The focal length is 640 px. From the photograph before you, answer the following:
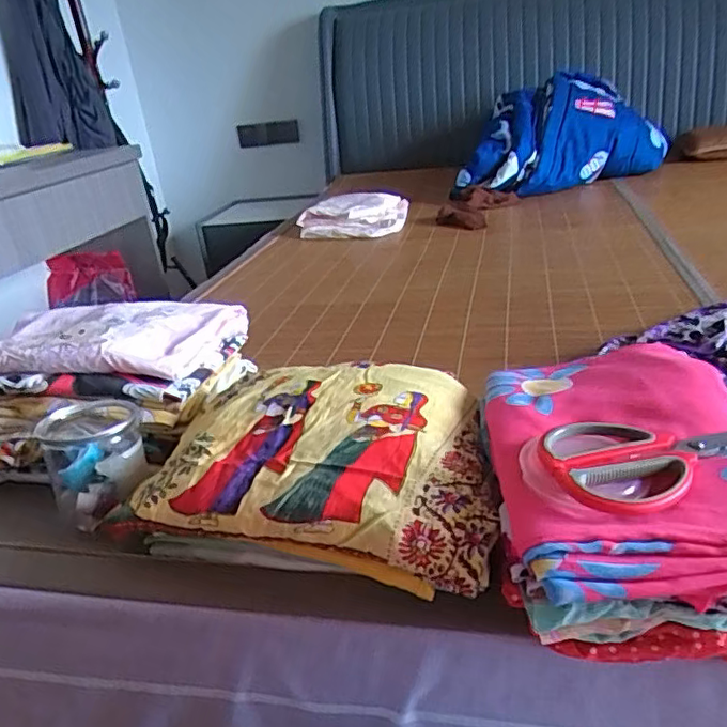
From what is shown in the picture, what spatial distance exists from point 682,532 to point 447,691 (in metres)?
0.21

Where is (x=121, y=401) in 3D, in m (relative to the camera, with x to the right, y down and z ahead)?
(-0.239, 0.037, 0.627)

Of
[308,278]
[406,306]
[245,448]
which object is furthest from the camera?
[308,278]

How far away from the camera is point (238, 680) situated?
1.655 ft

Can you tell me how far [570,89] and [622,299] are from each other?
1.26 m

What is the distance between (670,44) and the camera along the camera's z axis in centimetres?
229.3

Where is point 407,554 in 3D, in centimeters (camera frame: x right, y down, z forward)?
(3.0, 13.0, 43.2)

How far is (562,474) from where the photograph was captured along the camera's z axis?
0.43 meters

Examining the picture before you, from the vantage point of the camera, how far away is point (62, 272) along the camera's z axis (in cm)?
215.7

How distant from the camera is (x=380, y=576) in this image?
1.500ft

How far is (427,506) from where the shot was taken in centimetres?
45.0

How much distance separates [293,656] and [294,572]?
0.06 m

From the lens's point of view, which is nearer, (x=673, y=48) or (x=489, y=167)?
(x=489, y=167)

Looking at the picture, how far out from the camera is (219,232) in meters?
2.63

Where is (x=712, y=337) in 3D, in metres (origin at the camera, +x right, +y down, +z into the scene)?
(0.418, -0.031, 0.761)

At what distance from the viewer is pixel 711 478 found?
16.78 inches

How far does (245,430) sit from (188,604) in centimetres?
14.8

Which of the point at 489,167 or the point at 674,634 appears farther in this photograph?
the point at 489,167

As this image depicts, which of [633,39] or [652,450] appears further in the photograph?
[633,39]

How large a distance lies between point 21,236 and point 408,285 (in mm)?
963

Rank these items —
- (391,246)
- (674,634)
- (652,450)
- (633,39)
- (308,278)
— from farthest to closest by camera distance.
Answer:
(633,39) → (391,246) → (308,278) → (652,450) → (674,634)

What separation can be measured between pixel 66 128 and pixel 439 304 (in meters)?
1.78

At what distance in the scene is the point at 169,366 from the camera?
25.13 inches
